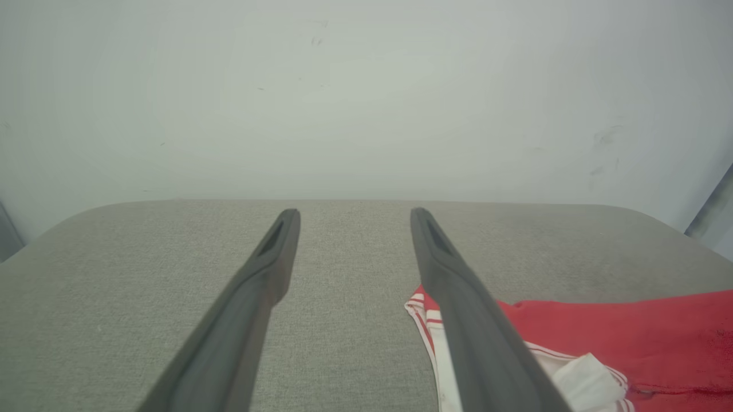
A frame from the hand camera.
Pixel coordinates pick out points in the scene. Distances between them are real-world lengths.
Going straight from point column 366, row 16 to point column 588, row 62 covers 0.504 m.
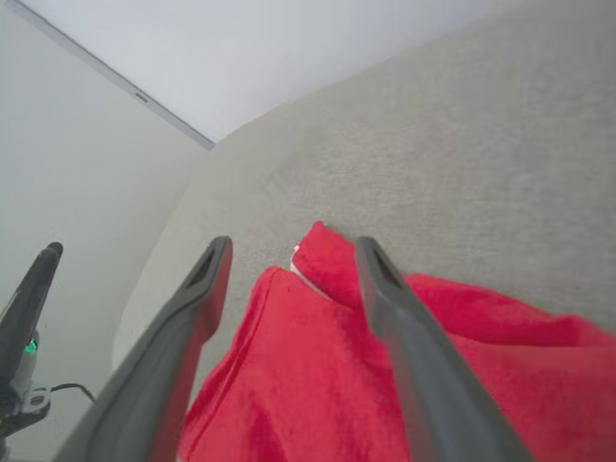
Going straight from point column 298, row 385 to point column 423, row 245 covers 0.116 m.
